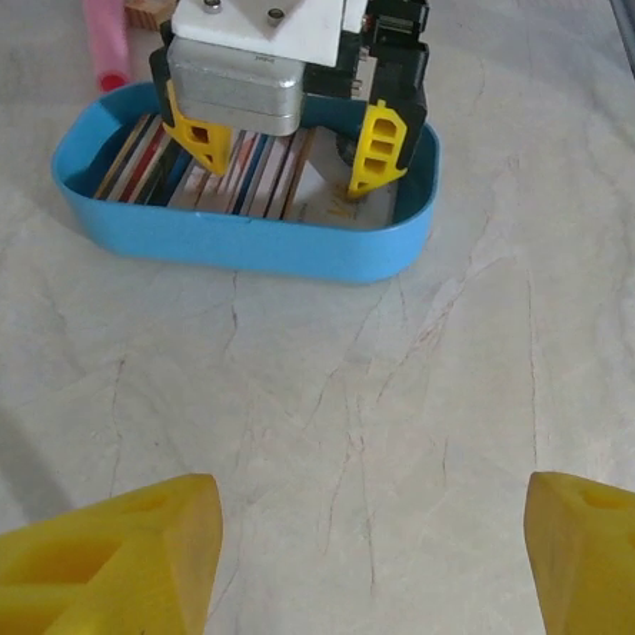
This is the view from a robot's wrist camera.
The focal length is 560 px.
- Robot, how far forward along the tool axis is the blue tray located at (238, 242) from your fingertips?
- about 180 millimeters
- Need the left-right offset of the blue tray wrt the fingertips.
- 61 millimeters to the left
